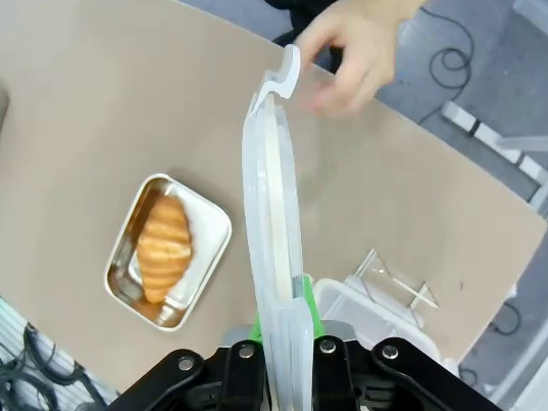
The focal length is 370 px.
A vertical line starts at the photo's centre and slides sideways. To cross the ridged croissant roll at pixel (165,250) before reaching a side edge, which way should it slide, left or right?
Left

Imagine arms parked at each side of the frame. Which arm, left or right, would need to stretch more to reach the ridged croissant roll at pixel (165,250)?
Right

